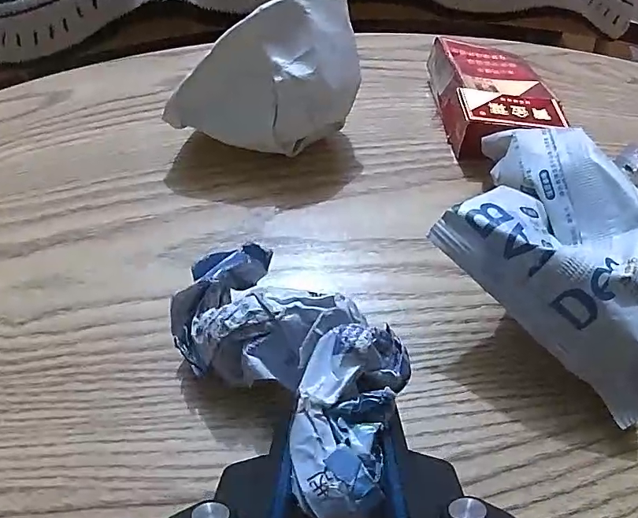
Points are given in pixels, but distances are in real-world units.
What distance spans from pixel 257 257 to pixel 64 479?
89mm

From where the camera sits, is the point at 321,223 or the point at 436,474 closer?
the point at 436,474

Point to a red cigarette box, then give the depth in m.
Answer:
(487, 95), 0.215 m

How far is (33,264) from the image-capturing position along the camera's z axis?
0.175 meters

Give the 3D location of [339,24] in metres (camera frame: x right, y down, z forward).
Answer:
(0.008, -0.101, 0.190)

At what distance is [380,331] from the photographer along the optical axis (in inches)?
4.35

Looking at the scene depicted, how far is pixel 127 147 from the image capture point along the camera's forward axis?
0.749 feet

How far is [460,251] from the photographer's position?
5.27 inches

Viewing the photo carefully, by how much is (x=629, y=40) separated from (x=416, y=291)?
2325 millimetres

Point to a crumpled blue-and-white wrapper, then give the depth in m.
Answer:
(283,335), 0.121 m

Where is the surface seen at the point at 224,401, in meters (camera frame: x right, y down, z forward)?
(-0.028, 0.042, 0.137)

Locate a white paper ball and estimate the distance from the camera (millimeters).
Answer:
(275, 83), 182 millimeters

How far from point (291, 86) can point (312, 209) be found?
0.165 feet

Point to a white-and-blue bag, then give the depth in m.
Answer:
(574, 257), 0.118 m

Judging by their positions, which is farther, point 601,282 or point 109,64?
point 109,64

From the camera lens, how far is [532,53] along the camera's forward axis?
327 millimetres

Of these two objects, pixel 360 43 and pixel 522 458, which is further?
pixel 360 43

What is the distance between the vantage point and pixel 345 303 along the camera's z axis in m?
0.121

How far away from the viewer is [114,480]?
0.389 ft

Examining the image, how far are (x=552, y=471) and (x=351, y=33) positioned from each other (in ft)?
0.611

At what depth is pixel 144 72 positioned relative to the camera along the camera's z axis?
11.38 inches
